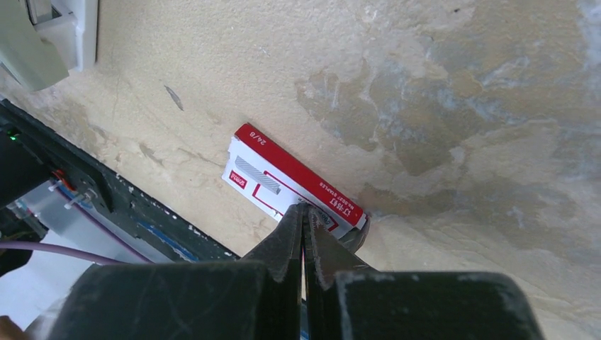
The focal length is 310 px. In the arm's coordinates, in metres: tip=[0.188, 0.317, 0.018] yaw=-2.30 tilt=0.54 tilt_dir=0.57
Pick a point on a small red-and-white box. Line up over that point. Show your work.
Small red-and-white box: pixel (290, 183)
Spot straight below the gripper: (318, 208)
Error right in the image ~ -0.008 m
Error up in the image ~ 0.022 m
Image right, in the arm's axes = (cos(yaw), sin(yaw)) = (cos(-2.30), sin(-2.30)) = (-0.666, -0.746)
Image up, in the arm's axes = (-sin(yaw), cos(yaw)) = (0.746, -0.666)
Move = error right * image right + error up * image up = -0.008 * (-0.666, -0.746) + 0.022 * (0.746, -0.666) = (0.022, -0.009) m
New position = tip + move = (0.188, 0.317) + (0.022, -0.009) = (0.210, 0.308) m
Length of the move = sqrt(0.022**2 + (-0.009)**2) = 0.024 m
Lined up to begin with (within 0.02 m)? 0.024 >= 0.02, so no
